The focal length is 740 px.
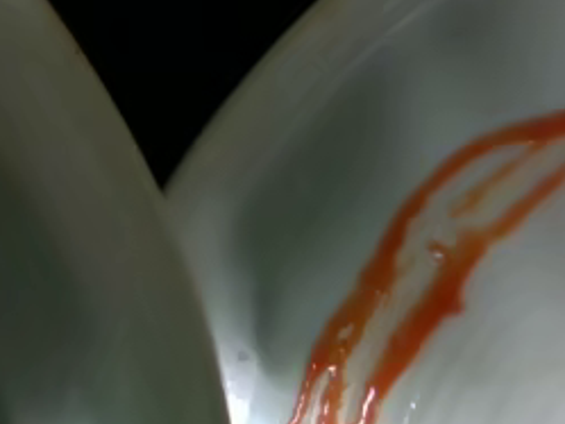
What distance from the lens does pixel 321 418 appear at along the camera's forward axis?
0.109 meters

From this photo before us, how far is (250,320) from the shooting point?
0.330 feet

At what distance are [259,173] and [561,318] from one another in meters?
0.053

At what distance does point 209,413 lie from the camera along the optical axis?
0.330ft

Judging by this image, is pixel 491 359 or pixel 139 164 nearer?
pixel 139 164

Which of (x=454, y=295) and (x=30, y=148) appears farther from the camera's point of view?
(x=454, y=295)

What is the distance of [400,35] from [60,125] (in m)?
0.042

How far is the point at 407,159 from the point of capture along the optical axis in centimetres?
10.0

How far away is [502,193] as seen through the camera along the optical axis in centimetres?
10.7

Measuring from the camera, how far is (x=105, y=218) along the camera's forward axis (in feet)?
0.297

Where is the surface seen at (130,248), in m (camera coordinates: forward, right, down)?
(0.092, -0.019, 0.005)

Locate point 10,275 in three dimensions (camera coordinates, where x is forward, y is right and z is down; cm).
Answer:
(8.9, -3.4, 0.8)

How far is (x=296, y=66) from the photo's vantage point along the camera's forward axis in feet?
0.304

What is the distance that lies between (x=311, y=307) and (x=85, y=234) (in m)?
0.033

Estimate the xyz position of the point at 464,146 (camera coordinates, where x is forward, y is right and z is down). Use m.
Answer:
(0.102, 0.022, -0.008)

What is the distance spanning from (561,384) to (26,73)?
92mm

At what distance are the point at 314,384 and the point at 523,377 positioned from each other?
0.111 ft

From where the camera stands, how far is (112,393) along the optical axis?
0.095 m

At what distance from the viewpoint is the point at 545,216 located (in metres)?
0.111

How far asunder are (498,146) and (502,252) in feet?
0.054
